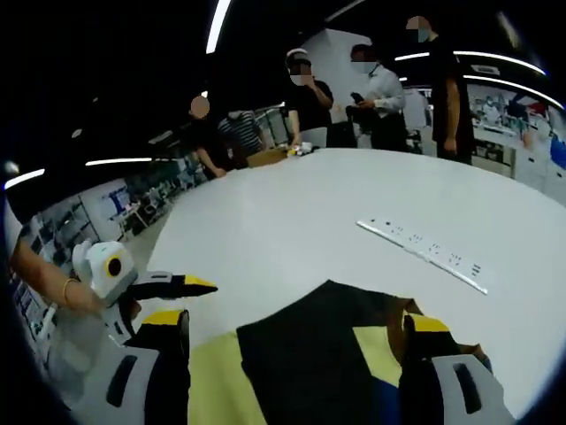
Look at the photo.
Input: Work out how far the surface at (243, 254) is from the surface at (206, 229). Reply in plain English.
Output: Just about 0.273 m.
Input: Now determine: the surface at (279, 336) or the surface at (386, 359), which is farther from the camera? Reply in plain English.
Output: The surface at (279, 336) is farther.
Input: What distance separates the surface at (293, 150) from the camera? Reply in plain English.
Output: It's 1.215 m away.
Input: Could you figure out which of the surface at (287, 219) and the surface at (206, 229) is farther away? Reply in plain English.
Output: It's the surface at (206, 229).
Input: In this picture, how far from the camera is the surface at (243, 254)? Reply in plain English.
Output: Maybe 0.401 m.
